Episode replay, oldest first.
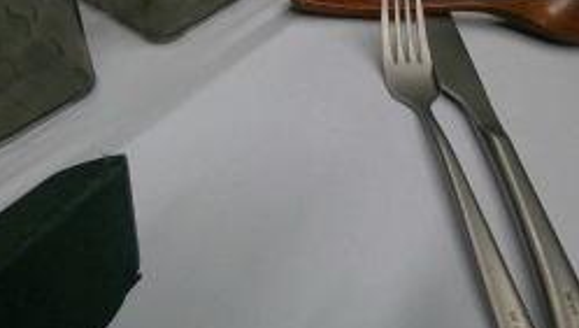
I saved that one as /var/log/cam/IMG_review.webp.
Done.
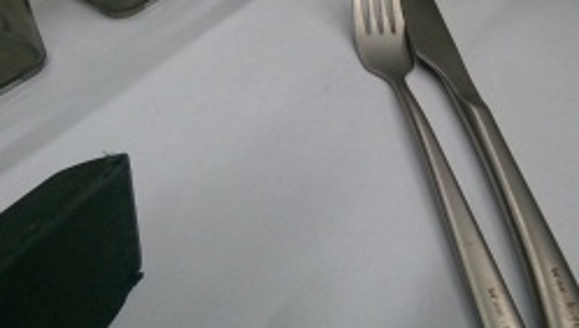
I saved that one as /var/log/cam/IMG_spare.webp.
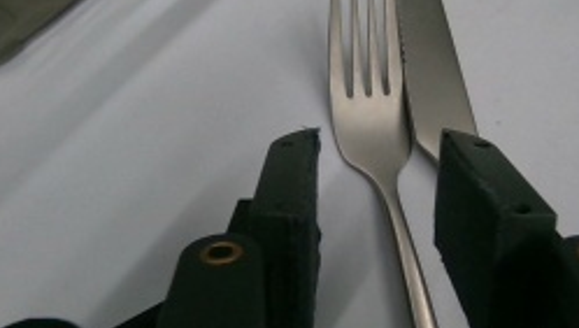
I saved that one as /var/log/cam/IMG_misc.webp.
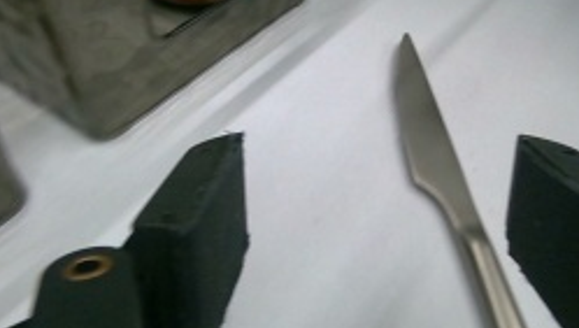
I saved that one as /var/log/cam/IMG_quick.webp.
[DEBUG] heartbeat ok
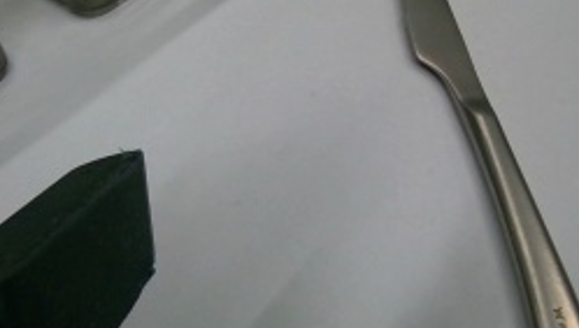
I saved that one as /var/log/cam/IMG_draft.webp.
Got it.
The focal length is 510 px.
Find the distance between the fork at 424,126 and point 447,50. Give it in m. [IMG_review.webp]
The distance from the fork at 424,126 to point 447,50 is 0.052 meters.
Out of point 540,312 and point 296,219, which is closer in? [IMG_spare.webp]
Point 540,312 and point 296,219 differ in depth, and the closer of them is point 540,312.
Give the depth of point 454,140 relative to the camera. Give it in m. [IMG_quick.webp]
The z-distance from the camera to point 454,140 is 0.220 meters.
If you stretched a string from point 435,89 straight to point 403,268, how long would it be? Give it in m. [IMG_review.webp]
The 3D distance between point 435,89 and point 403,268 comes to 0.090 meters.
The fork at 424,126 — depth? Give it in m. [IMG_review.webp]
The camera is separated from the fork at 424,126 by 0.207 meters.
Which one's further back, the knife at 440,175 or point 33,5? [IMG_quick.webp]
Between point 33,5 and the knife at 440,175, the one that lies farther from the camera is the knife at 440,175.
